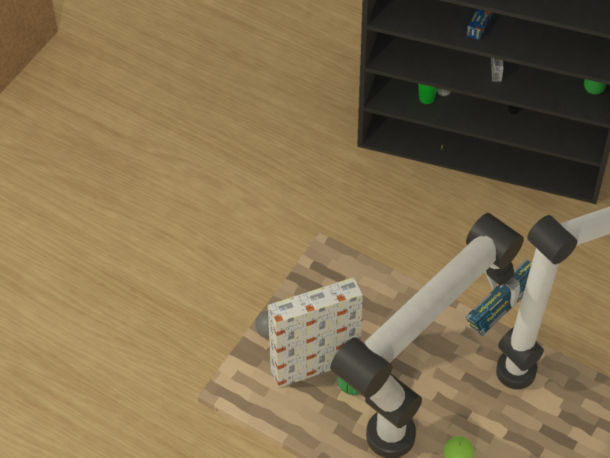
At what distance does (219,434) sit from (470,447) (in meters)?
1.24

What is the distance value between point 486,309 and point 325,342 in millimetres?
375

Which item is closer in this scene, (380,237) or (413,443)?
(413,443)

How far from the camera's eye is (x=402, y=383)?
357.8 cm

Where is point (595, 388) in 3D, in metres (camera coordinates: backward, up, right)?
(-3.795, -0.367, 0.669)

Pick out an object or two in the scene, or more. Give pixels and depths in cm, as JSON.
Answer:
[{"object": "box", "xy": [497, 302], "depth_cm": 374.8}]

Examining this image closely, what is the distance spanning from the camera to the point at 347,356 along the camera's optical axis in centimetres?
327.0

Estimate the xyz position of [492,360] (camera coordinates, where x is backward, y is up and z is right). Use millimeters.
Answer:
(-3839, -306, 436)

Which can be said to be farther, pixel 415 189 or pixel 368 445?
pixel 415 189

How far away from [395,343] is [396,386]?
18.6cm

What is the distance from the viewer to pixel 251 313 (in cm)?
495.7

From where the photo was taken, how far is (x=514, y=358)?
370.5cm

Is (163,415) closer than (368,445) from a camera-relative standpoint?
No

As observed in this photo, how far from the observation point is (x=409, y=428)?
369.9 cm

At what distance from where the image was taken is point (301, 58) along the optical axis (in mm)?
5532

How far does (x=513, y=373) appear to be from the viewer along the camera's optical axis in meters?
3.77

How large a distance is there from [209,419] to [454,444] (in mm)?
1262

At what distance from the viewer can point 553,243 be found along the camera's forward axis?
132.68 inches
